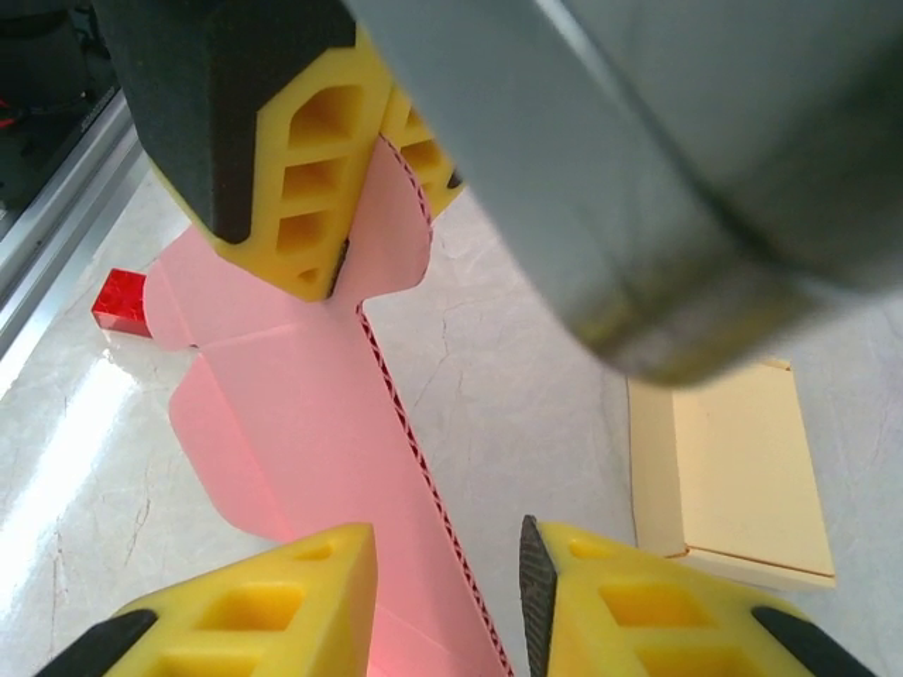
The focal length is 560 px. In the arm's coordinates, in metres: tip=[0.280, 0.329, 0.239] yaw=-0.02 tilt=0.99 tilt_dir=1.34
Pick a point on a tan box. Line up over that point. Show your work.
Tan box: at (725, 492)
Spot straight below the gripper: (391, 580)
Gap right in the image ≈ 0.233 m
Gap up in the image ≈ 0.066 m
Image right, in the arm's axes = (cos(yaw), sin(yaw)) = (cos(-0.02), sin(-0.02)) = (1.000, -0.020)
Image up, in the arm's axes = (-sin(yaw), cos(yaw)) = (0.020, 1.000)
Move = gap right · image right + gap up · image up = 0.233 · (1.000, -0.020) + 0.066 · (0.020, 1.000) = (0.234, 0.061) m
Goal = tip + move = (0.280, 0.329) + (0.234, 0.061) = (0.514, 0.390) m
Distance to move = √(0.234² + 0.061²) = 0.242 m
Lined up before the move (within 0.02 m)? 0.242 ≥ 0.02, so no
